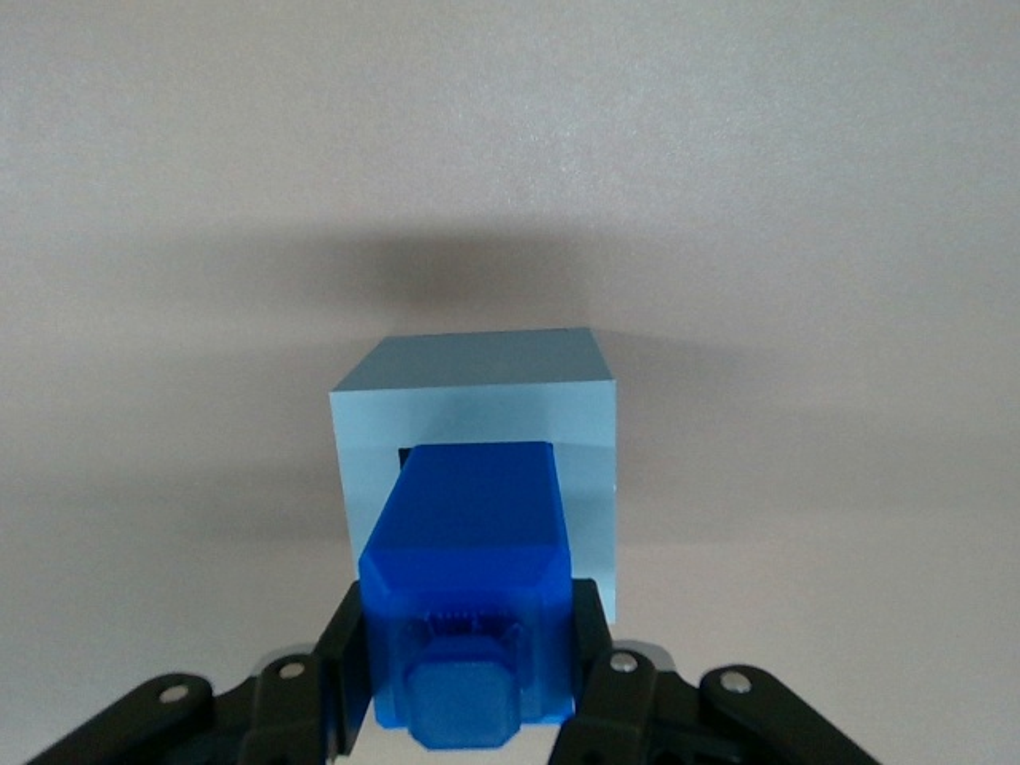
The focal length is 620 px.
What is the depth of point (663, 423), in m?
0.28
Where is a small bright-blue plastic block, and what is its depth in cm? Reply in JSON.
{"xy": [466, 564], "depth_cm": 13.6}
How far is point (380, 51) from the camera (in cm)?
23.4
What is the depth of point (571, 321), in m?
0.26
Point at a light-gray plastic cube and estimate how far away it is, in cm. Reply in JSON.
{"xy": [475, 418], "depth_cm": 19.4}
